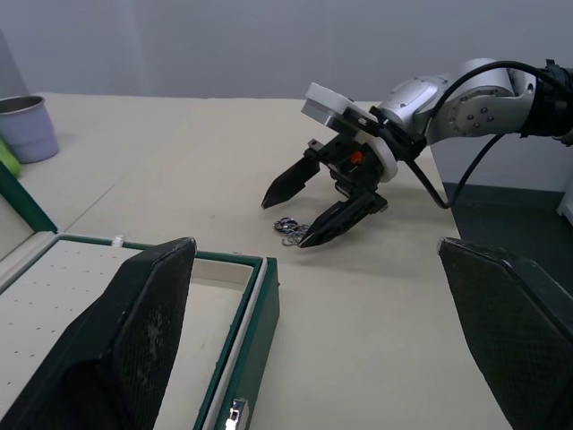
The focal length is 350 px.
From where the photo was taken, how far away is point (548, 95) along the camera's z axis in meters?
0.296

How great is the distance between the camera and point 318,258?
1.074ft

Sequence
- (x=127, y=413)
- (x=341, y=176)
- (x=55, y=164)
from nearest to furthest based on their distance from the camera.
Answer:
1. (x=127, y=413)
2. (x=341, y=176)
3. (x=55, y=164)

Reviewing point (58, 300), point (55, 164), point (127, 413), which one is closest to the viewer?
point (127, 413)

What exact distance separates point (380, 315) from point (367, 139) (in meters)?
0.148

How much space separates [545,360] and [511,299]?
12 millimetres

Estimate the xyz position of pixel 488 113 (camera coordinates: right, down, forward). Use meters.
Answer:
(0.173, -0.086, 0.305)

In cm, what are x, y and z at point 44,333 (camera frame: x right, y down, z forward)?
(-13.6, 6.8, 19.7)

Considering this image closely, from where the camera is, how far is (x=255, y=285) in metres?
0.220

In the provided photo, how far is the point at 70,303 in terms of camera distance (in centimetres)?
21.6

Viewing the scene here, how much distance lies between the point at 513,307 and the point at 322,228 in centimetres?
24.7

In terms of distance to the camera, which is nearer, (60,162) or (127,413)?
(127,413)

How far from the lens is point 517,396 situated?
69 millimetres

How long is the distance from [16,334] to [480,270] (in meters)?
0.234

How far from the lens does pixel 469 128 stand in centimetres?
31.7

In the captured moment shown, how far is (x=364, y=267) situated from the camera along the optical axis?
315mm

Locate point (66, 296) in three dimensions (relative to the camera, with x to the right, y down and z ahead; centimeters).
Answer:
(-13.8, 5.2, 22.0)

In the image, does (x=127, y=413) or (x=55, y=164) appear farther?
(x=55, y=164)

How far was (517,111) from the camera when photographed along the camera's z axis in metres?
0.301

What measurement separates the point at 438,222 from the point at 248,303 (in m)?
0.237

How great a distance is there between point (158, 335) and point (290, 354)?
196mm

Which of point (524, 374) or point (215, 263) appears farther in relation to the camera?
point (215, 263)

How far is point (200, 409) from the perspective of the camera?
0.525 ft
